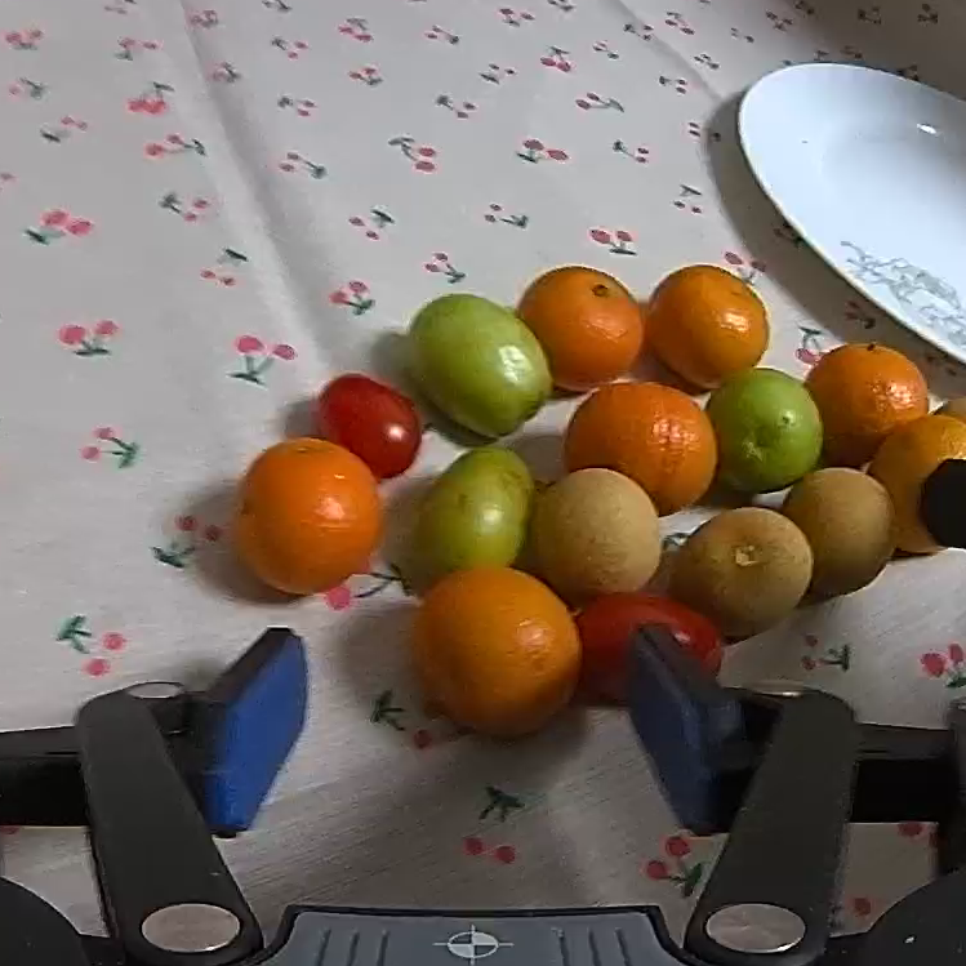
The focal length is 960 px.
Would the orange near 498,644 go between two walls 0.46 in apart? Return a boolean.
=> false
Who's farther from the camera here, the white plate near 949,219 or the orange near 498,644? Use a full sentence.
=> Measured from the camera, the farther of the white plate near 949,219 and the orange near 498,644 is the white plate.
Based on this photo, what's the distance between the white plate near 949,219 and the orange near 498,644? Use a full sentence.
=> The distance of the white plate near 949,219 from the orange near 498,644 is about 10.7 in.
